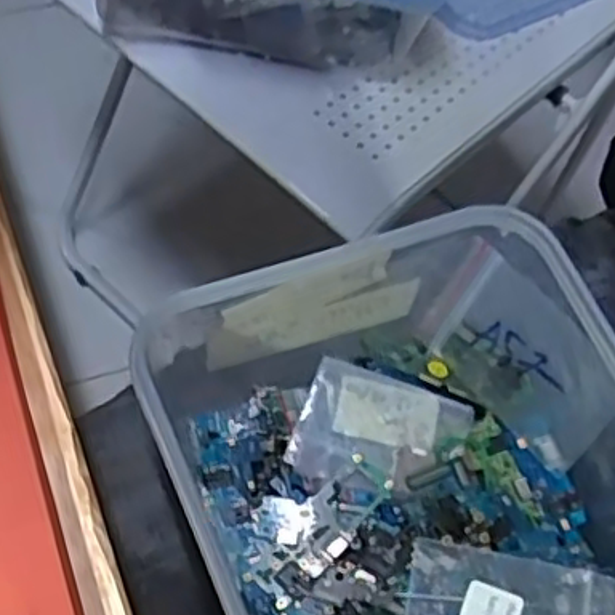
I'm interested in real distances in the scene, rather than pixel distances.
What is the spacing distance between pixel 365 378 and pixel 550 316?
2.77 inches

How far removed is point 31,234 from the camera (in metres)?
1.125

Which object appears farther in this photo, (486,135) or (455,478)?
(486,135)

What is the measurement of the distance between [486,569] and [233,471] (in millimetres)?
102

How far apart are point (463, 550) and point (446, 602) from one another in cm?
2.1

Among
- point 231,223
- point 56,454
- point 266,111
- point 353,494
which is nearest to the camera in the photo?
point 56,454

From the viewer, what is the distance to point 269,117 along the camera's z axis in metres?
0.685

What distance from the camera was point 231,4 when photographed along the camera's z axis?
2.237ft

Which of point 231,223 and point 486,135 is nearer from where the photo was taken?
point 486,135

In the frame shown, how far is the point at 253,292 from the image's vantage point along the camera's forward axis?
327 mm

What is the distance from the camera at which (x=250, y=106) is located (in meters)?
0.689

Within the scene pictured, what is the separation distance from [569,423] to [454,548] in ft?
0.206

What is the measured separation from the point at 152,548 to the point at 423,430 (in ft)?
0.390

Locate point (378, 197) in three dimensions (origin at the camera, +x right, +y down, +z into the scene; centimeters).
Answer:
(4.7, -7.3, 65.5)

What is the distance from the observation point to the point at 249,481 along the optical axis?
349 millimetres

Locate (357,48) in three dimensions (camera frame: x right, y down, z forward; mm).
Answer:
(34, -188, 715)

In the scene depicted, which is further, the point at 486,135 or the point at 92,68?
the point at 92,68

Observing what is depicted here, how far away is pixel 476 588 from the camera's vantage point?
331mm

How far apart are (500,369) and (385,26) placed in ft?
1.346

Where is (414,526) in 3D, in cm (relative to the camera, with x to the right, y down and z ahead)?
(4.0, 8.4, 34.3)

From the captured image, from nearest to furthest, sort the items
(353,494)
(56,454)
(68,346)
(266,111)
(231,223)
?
(56,454) → (353,494) → (266,111) → (68,346) → (231,223)

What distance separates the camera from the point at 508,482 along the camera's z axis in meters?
0.357

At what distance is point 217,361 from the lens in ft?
1.174
